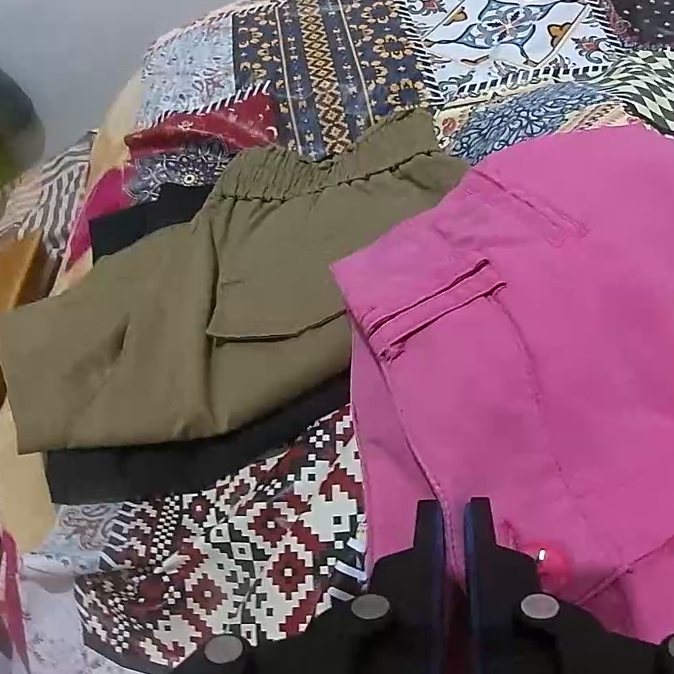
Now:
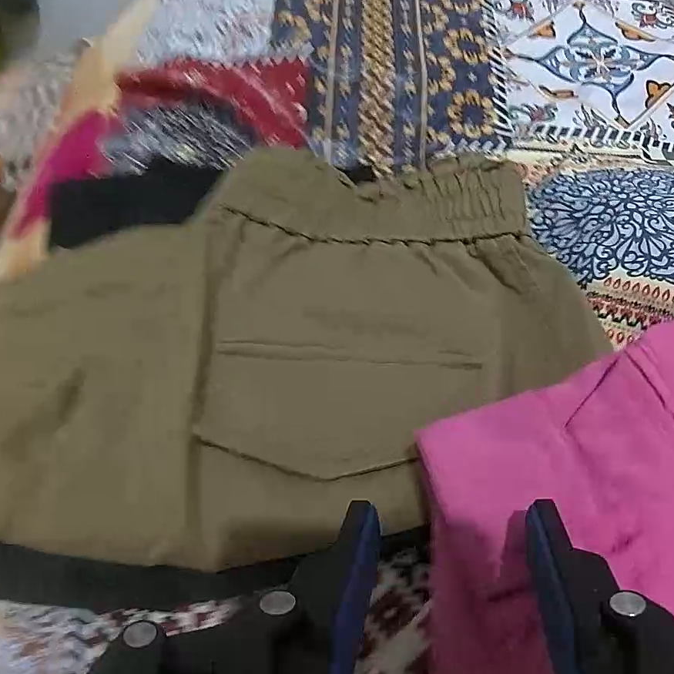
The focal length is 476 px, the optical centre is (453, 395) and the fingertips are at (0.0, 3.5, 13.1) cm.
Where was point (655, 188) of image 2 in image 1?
[543, 92]
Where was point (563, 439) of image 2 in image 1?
[429, 233]
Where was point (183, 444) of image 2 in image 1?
[199, 347]
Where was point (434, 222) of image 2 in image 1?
[366, 164]
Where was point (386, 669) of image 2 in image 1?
[342, 464]
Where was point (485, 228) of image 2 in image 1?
[403, 155]
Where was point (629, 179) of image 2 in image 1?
[528, 96]
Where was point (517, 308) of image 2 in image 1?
[430, 198]
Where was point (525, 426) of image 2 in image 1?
[406, 238]
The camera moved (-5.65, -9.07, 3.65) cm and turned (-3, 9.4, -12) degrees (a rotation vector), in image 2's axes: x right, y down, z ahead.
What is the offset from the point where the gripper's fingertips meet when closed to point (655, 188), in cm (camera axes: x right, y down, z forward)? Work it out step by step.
In image 1: (543, 92)
Lens distortion: large, but it mostly cancels out here
Corrected for the turn = (543, 92) rotated by (3, -9.4, 12) degrees = (530, 83)
Disparity in x = 530 - 655 = -125 px
Pixels from centre = 530 - 453 = 77 px
Depth = (focal length * move right - pixels from centre * move ahead) / disparity = (476 * (-5.65) - 77 * 3.65) / (-125) = (-2689.4 - 281.05) / (-125) = -2970.45 / (-125) = 23.8 cm
Right of the camera ≈ 11.7 cm
Down from the camera ≈ -11.9 cm
From the fingertips = (right, down, depth) - fingertips = (11.7, -11.9, 23.8) - (0.0, 3.5, 13.1) = (11.7, -15.4, 10.7) cm
If I closed now, would that point be between the fingertips? no
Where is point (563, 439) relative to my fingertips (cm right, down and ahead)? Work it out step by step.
In image 1: (429, 233)
Lens distortion: small
Corrected for the turn = (429, 233) rotated by (3, -9.4, 12) degrees = (387, 192)
Disparity in y = 192 - 439 = -247 px
Pixels from centre = 192 - 395 = -203 px
Depth = (focal length * move down - pixels from centre * move ahead) / disparity = (476 * (-9.07) - (-203) * 3.65) / (-247) = (-4317.32 - (-740.95)) / (-247) = -3576.37 / (-247) = 14.5 cm
Right of the camera = (x - centre x) * depth / focal length = (563 - 453) * 14.5 / 476 = 3.4 cm
Down from the camera = (y - centre y) * depth / focal length = (439 - 395) * 14.5 / 476 = 1.3 cm
From the fingertips = (right, down, depth) - fingertips = (3.4, 1.3, 14.5) - (0.0, 3.5, 13.1) = (3.4, -2.2, 1.4) cm
If I closed now, would that point be between the fingertips? no
